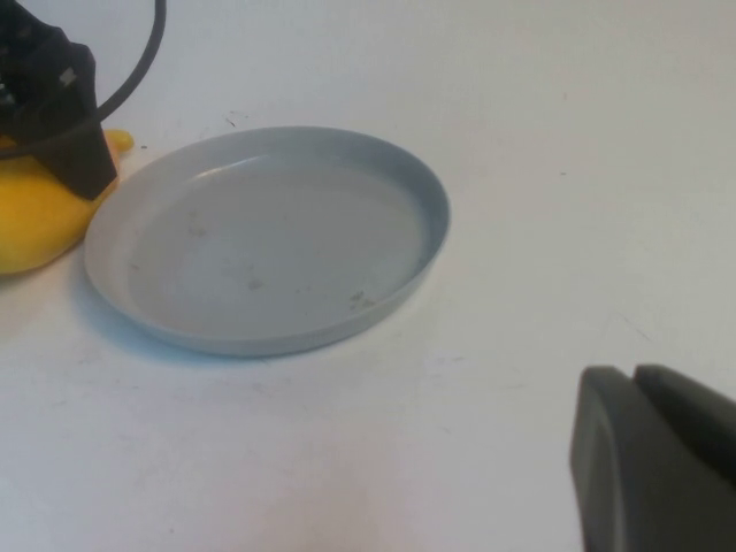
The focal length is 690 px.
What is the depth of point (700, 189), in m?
0.395
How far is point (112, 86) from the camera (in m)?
0.509
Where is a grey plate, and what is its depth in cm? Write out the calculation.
Location: (270, 242)
Edges: (88, 277), (449, 208)
Size in the image = √((449 − 88)² + (277 − 208)²) = 368 px
Real size ≈ 18.1 cm
Distance = focal length × real size / size in the image = 690 × 18.1 / 368 = 33.9 cm
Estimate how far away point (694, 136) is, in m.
0.438
